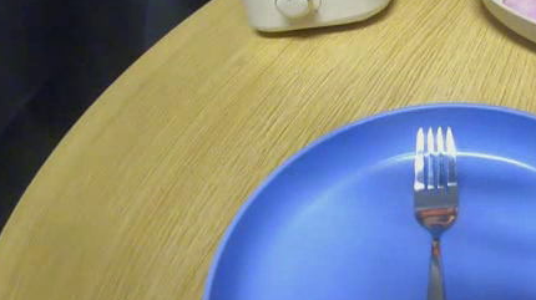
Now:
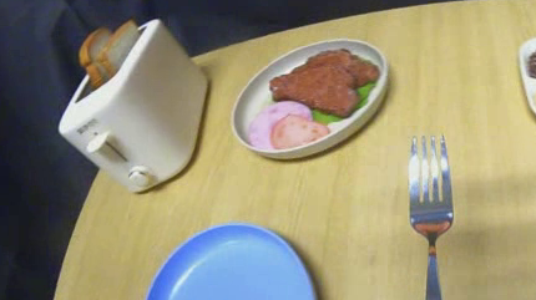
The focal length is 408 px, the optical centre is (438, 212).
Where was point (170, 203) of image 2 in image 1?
[321, 60]
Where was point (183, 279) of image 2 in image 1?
[335, 179]
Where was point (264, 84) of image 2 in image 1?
out of view
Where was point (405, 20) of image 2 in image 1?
out of view
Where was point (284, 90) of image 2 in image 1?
out of view
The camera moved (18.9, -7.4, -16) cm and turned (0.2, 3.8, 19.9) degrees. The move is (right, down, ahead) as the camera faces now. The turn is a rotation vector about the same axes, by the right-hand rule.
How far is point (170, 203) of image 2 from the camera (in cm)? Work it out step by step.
Match in image 1: (321, 60)
Lens distortion: too large to triangulate
Depth by eye ≈ 42.1 cm
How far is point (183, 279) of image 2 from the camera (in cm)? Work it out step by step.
Match in image 1: (335, 179)
Lens distortion: too large to triangulate
Depth by eye ≈ 34.6 cm
